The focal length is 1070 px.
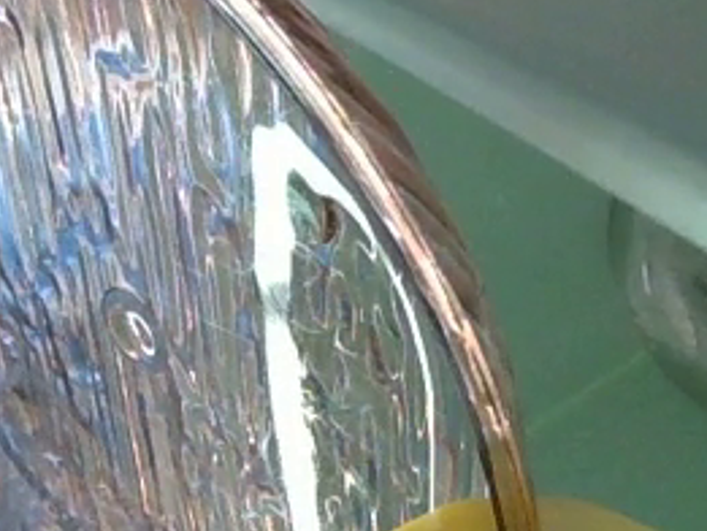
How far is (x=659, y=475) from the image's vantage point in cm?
42.5

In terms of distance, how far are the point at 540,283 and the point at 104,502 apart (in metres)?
0.294

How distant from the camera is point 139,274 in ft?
0.505

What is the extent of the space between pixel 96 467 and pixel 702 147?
0.373 ft

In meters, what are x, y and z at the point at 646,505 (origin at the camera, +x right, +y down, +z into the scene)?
(0.115, 0.095, 0.415)

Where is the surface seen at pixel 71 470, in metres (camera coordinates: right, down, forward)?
(-0.046, 0.033, 0.188)

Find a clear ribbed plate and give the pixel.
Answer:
(63, 234)

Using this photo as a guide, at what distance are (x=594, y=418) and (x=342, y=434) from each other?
0.338 meters

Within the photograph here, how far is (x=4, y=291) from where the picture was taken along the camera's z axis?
6.98 inches

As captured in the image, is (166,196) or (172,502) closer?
(166,196)

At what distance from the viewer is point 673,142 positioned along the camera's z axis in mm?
177

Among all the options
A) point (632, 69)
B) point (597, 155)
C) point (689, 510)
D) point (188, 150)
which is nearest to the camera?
point (188, 150)

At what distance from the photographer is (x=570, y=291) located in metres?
0.461

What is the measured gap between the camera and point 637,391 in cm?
46.2

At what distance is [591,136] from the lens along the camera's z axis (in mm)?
186

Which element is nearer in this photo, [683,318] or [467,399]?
[467,399]

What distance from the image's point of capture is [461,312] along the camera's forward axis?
0.260 feet

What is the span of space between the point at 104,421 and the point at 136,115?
61 mm
